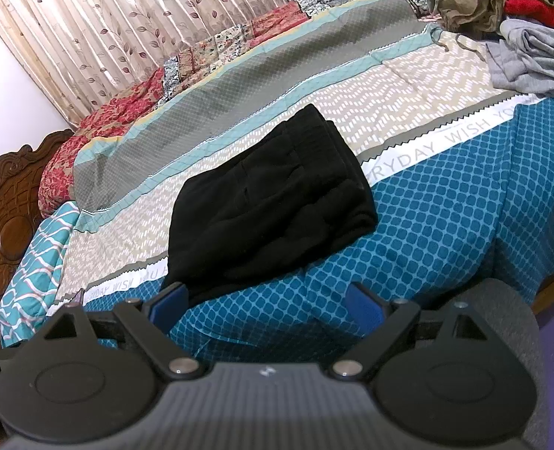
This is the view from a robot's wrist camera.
1. Compute the depth of pixel (395, 182) in camera coordinates. A rough figure will do. Spell it out.
two hundred eighty-one millimetres
2. Can you tell if pixel (453, 210) is closer to the camera than pixel (316, 328)?
yes
3. distance from camera to pixel (281, 34)? A rough figure will do. Spell it out.
seven hundred eleven millimetres
4. Report the depth difference of pixel (220, 331) with respect to pixel (481, 167). A rough figure will do. Spell it out.
seventy-four millimetres
5. How far is pixel (278, 16) from where the picture was taken? A rough figure will do. Spell it out.
nine hundred thirty-five millimetres
6. what's the real distance pixel (316, 328) to pixel (281, 34)
A rough figure will do. Spell it out.
eight hundred nineteen millimetres
7. Give me the direct distance from pixel (481, 167) to pixel (395, 182). A rough figure will do. Spell it out.
one hundred millimetres
8. Measure the straight-line distance from pixel (278, 16) to pixel (220, 331). A rough figure will do. Spell it out.
one thousand one hundred eighty-eight millimetres
